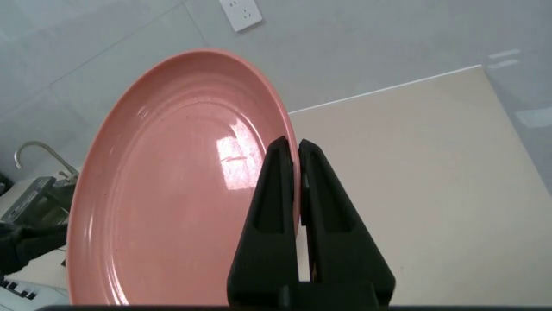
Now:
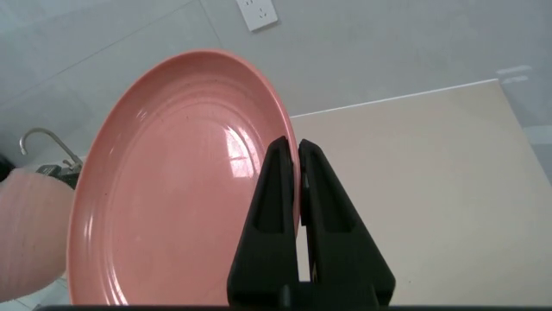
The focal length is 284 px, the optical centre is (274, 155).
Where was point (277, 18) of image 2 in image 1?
[261, 18]
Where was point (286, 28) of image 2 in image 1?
[271, 28]
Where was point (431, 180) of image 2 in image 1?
[420, 169]
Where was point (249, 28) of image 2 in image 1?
[235, 29]
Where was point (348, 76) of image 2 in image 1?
[335, 71]
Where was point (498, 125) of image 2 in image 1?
[483, 111]
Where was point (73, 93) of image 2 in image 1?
[65, 105]
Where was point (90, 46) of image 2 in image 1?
[79, 56]
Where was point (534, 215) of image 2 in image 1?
[519, 196]
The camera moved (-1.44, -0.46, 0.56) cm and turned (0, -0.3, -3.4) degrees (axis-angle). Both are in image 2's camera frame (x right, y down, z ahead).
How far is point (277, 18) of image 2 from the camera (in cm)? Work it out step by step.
Match in image 1: (261, 18)
Lens distortion: small
With the camera's turn undone = (261, 18) rotated by (0, 0.3, 3.4) degrees = (271, 18)
Disparity in x = 271 - 277 = -6 px, too small to triangulate
Depth ~ 67.6 cm
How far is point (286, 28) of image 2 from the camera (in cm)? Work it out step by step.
Match in image 1: (271, 28)
Lens distortion: small
With the camera's turn undone = (271, 28) rotated by (0, 0.3, 3.4) degrees = (280, 28)
Disparity in x = 280 - 286 = -6 px, too small to triangulate
Depth ~ 68.6 cm
